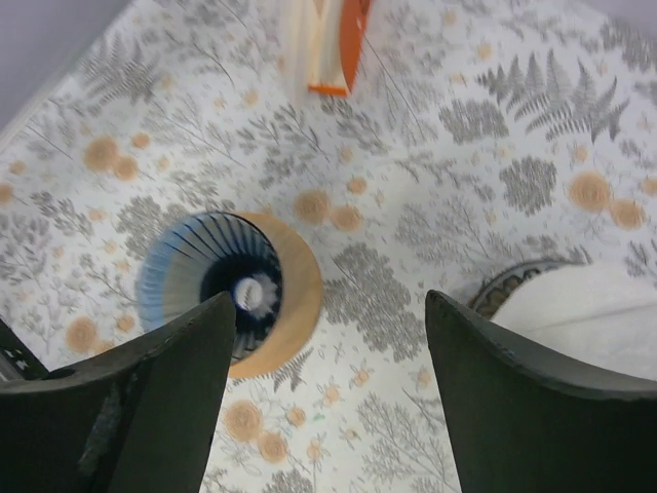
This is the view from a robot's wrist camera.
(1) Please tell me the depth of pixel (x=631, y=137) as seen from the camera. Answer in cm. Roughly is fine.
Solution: 41 centimetres
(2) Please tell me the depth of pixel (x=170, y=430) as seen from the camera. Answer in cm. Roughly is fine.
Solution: 9 centimetres
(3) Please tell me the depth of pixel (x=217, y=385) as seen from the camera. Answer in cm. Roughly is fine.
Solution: 13 centimetres
